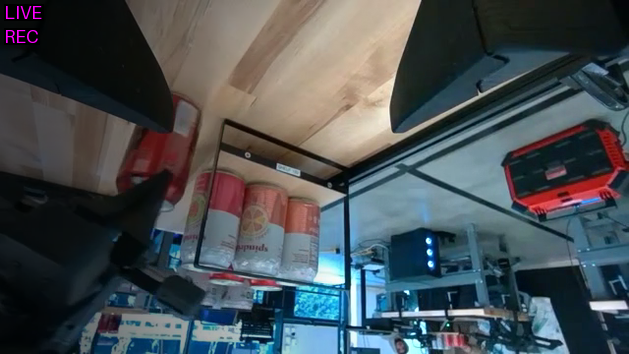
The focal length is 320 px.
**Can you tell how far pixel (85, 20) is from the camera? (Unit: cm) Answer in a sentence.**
From the lens, pixel (85, 20) is about 7.0 cm away.

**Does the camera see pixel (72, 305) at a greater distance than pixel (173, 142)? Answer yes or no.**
no

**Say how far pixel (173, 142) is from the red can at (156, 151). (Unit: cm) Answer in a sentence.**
The direct distance between pixel (173, 142) and the red can at (156, 151) works out to 2.0 cm.

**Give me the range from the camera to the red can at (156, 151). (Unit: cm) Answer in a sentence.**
The z-distance from the camera to the red can at (156, 151) is 31.1 cm.

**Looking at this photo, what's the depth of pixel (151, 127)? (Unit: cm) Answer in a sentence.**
Looking through the camera, pixel (151, 127) is about 9.8 cm away.

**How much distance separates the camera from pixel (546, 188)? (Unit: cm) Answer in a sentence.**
Relative to the camera, pixel (546, 188) sits at a depth of 163.0 cm.

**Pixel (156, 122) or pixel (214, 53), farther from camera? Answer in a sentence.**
Given pixel (156, 122) and pixel (214, 53), the farther one from the lens is pixel (214, 53).

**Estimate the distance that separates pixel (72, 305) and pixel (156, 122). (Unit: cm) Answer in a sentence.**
The distance from pixel (72, 305) to pixel (156, 122) is 18.2 cm.

